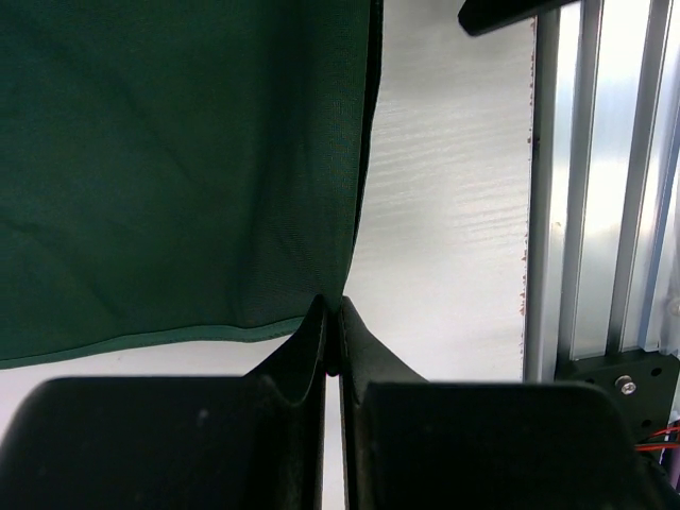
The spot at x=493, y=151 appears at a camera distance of 19.3 centimeters.
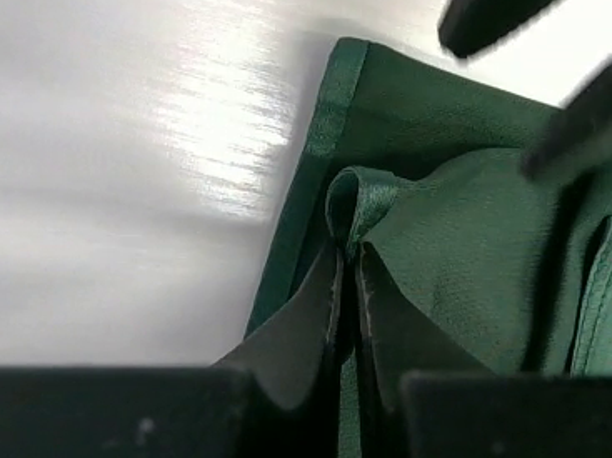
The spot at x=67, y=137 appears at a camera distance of 14.8 centimeters.
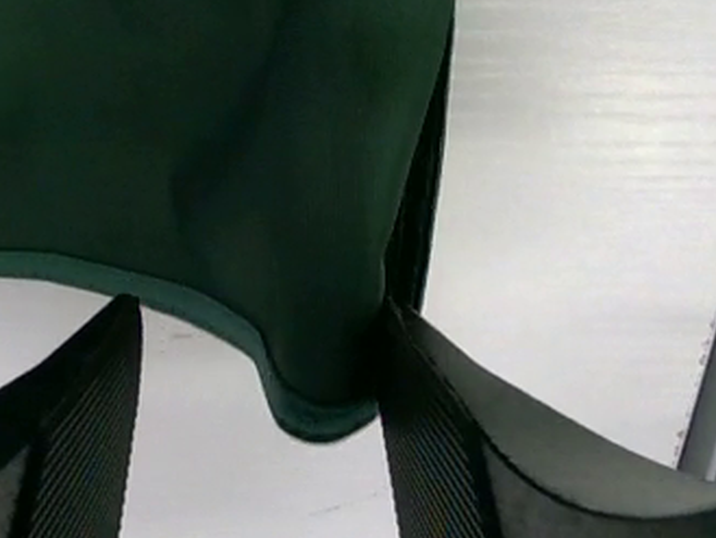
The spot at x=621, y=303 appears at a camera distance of 23.1 centimeters.
